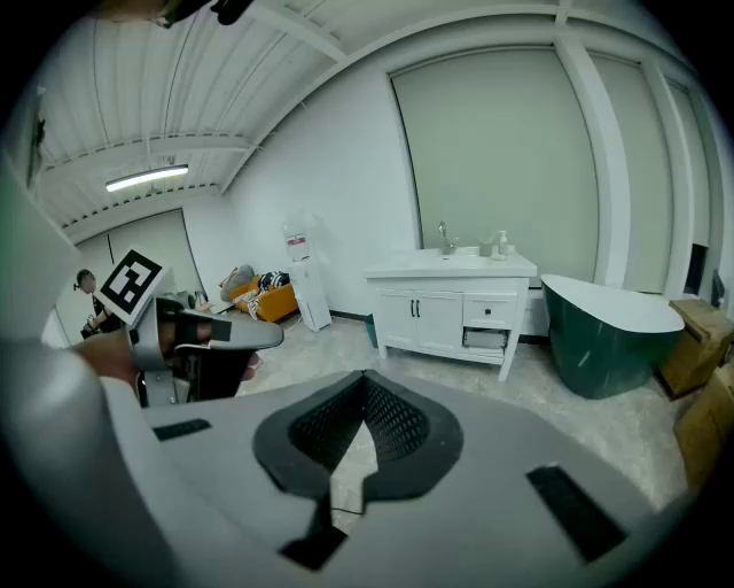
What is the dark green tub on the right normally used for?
It is normally used for taking a bath.
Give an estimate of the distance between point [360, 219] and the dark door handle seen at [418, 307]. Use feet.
About 3.4 feet.
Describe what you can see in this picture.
A wide fisheye view over a gray and black gripper shows a white-walled room with a white sink cabinet, a green and white bathtub, cardboard boxes, a water dispenser, an orange sofa with things piled on it, and a person at the far left, with another gripper device bearing a black-and-white marker nearby.
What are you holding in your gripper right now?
Nothing, the gripper is empty.
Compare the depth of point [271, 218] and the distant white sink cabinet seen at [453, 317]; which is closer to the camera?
The distant white sink cabinet seen at [453, 317].
